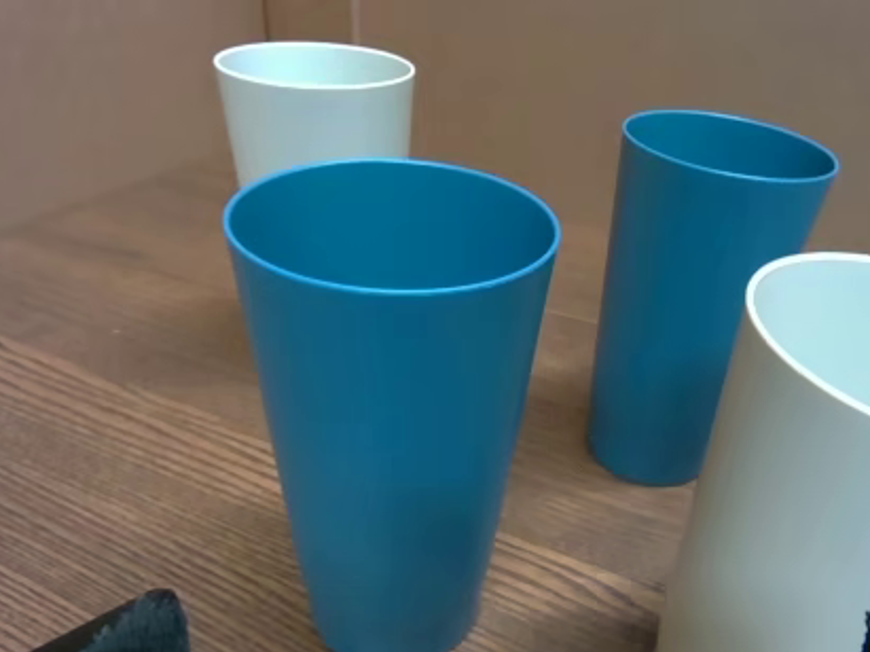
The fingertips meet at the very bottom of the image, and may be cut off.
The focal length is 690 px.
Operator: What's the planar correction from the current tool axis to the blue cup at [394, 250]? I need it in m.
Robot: 0.047 meters left / 0.009 meters up
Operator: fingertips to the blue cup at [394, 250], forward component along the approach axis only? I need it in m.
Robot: 0.161 meters
